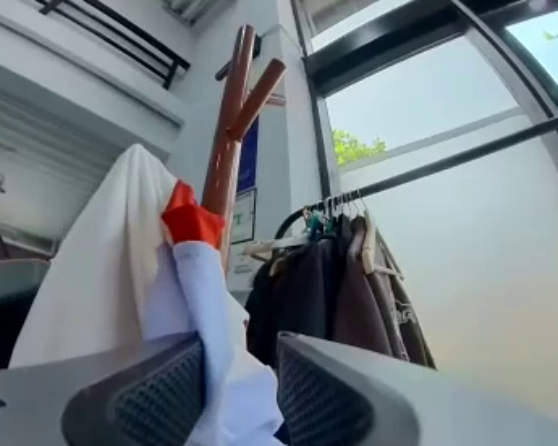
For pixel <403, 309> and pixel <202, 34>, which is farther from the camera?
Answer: pixel <202, 34>
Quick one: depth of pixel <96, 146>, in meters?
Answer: 1.88 m
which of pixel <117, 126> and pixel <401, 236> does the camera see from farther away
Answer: pixel <117, 126>
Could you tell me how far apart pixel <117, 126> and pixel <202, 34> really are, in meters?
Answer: 2.02 m
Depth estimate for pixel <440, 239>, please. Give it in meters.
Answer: 0.80 m
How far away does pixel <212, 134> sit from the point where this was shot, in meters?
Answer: 1.30 m
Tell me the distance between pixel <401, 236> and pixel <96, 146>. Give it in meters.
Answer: 2.55 m
